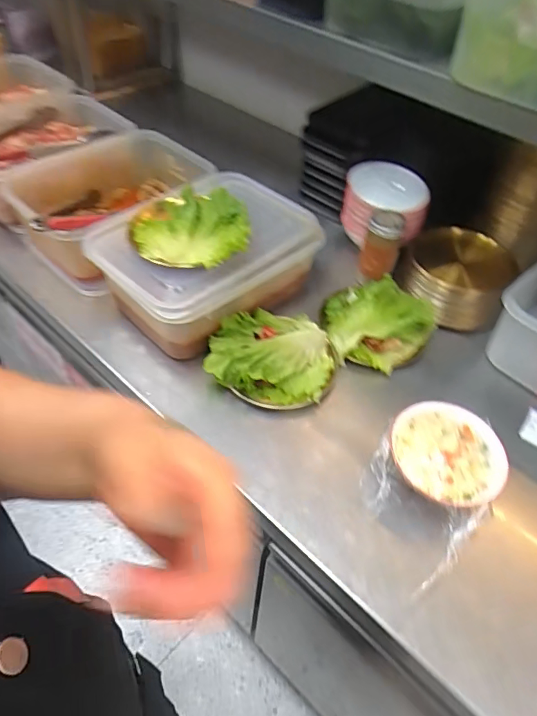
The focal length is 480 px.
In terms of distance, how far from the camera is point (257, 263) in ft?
2.141

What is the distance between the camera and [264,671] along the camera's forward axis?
113.3 centimetres

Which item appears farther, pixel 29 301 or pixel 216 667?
pixel 216 667

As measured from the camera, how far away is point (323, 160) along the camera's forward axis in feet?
2.834

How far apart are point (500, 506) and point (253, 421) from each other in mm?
397

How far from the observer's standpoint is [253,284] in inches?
25.73

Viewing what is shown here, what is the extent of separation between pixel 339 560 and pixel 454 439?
0.192m

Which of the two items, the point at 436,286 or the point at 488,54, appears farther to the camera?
the point at 436,286

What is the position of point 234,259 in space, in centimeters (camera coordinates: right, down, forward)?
(-4.9, -14.0, 67.1)

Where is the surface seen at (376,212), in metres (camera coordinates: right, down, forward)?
(0.164, -0.221, 0.721)

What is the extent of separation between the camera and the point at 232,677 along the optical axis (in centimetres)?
112.3

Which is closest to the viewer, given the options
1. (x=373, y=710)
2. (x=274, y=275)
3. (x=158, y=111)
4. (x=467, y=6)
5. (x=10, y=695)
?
(x=10, y=695)

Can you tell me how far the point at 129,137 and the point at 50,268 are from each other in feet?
0.914

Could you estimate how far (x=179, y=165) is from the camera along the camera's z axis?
878 millimetres

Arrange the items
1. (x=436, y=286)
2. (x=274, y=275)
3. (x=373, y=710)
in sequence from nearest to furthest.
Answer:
(x=274, y=275), (x=436, y=286), (x=373, y=710)

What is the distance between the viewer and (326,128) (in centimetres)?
81.8

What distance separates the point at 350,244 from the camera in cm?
86.5

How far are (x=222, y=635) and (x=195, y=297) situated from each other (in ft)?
3.104

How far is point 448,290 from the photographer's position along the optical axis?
74.4 cm

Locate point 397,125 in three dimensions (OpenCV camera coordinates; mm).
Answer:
(198, -358, 730)

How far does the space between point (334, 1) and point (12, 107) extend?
688 millimetres

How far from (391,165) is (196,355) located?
45.7cm
